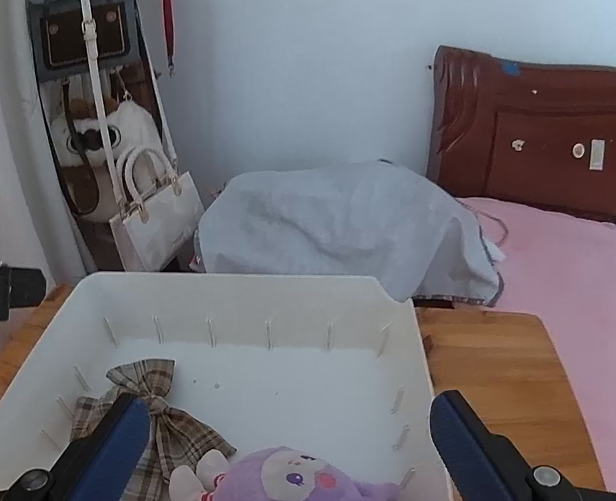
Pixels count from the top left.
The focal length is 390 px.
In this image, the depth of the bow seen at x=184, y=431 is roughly 10.6 inches.
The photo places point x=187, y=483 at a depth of 8.6 inches.
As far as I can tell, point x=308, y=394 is 13.1 inches from the camera.
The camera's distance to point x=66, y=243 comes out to 19.0 inches.
